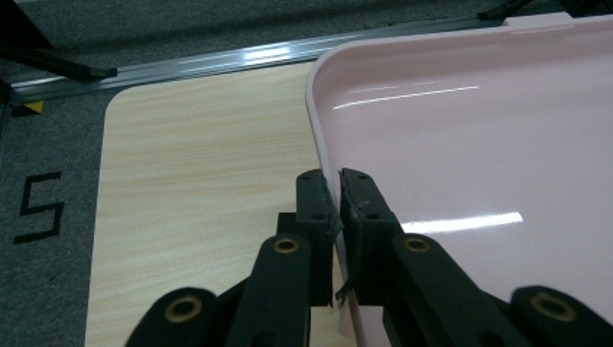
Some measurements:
- Determine the distance from the floor rough grey carpet at (44,180) to the surface at (246,217). [millimetres]
- About 963 millimeters.
- Determine the distance from the surface at (558,208) to the surface at (299,38). [millimetres]
- About 1040 millimeters.
- Determine the distance from the surface at (259,101) to the surface at (161,41). [millimetres]
- About 1016 millimeters.
- Determine the distance from the surface at (603,255) to the surface at (31,211). [millimetres]
- About 1135 millimeters.
